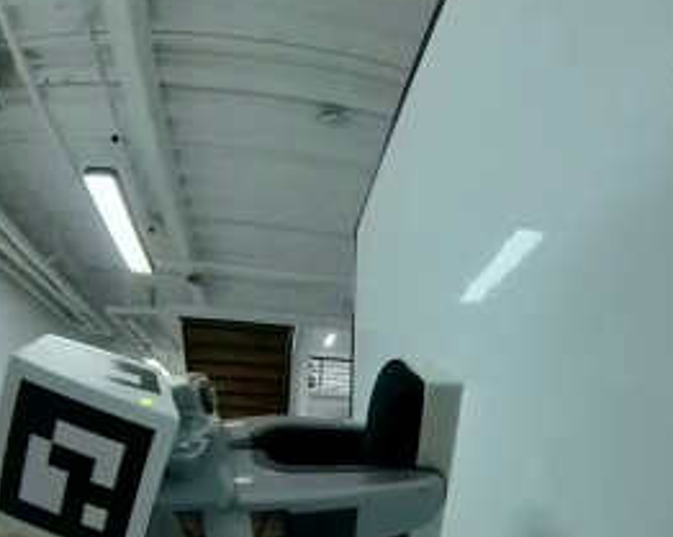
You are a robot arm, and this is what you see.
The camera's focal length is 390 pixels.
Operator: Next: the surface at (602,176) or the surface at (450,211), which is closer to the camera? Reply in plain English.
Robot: Depth-wise, of the surface at (602,176) and the surface at (450,211), the nearer is the surface at (602,176).
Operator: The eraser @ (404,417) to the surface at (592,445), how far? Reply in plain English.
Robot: The eraser @ (404,417) and the surface at (592,445) sit about 9 centimeters from each other.
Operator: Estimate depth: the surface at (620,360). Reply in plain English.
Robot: Along the camera's viewing axis, the surface at (620,360) is 14 centimeters out.
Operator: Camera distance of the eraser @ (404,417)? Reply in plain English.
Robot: The depth at the eraser @ (404,417) is 16 centimeters.
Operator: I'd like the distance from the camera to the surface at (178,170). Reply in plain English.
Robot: The picture puts the surface at (178,170) at a depth of 211 centimeters.
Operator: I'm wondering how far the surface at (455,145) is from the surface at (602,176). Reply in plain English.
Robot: The 3D distance between the surface at (602,176) and the surface at (455,145) comes to 20 centimeters.
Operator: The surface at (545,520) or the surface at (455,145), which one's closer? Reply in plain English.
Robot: Between the surface at (455,145) and the surface at (545,520), the one more in the foreground is the surface at (545,520).
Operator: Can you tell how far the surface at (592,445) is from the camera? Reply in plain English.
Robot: Seen from the camera, the surface at (592,445) lies at a depth of 14 centimeters.
